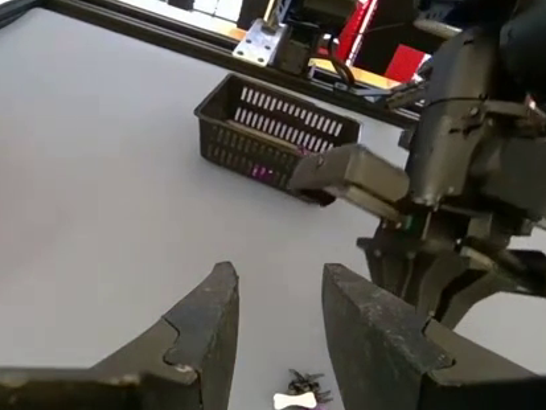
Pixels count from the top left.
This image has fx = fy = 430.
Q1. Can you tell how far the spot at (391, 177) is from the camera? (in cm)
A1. Around 20.3 cm.

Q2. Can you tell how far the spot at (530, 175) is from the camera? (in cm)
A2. Around 19.8 cm.

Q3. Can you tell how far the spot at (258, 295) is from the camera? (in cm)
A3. Around 31.6 cm.

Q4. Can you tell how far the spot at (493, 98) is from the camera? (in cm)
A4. Around 23.3 cm.

